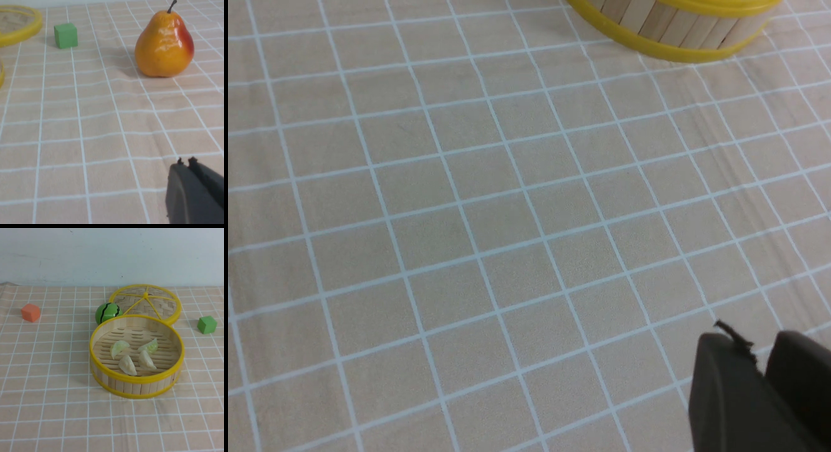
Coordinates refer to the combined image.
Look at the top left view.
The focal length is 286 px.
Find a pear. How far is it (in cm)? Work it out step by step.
Pixel: (163, 46)
Edges: (151, 19), (174, 75)
Apparent size = √((174 − 151)² + (75 − 19)²) = 61 px
Actual size ≈ 8.7 cm
Depth = focal length × actual size ÷ apparent size = 286 × 8.7 ÷ 61 = 40.8 cm
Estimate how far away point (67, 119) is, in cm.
36.7
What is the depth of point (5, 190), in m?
0.28
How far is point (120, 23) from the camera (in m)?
0.62
